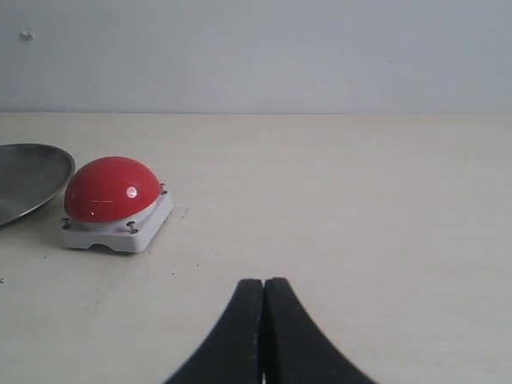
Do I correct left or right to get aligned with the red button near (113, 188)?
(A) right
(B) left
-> B
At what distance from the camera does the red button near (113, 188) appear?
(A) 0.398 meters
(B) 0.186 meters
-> A
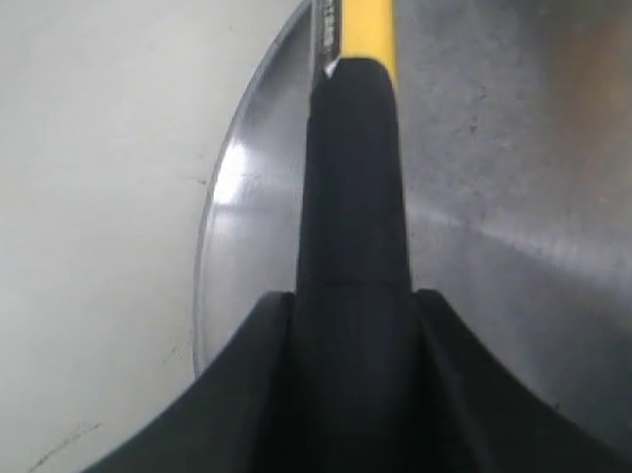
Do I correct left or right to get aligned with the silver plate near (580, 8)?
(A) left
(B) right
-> B
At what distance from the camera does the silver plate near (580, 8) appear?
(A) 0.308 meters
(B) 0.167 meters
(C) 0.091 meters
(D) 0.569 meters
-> B
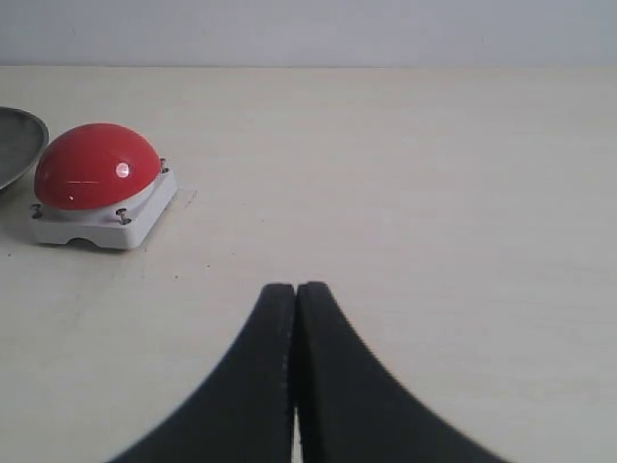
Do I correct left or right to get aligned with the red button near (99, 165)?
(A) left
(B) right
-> A
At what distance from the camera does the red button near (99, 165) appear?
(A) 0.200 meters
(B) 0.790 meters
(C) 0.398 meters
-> C
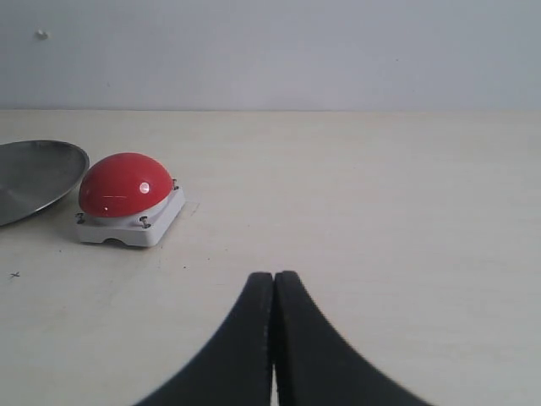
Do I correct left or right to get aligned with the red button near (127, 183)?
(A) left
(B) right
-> A
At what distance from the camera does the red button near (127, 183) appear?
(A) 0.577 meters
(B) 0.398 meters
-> B
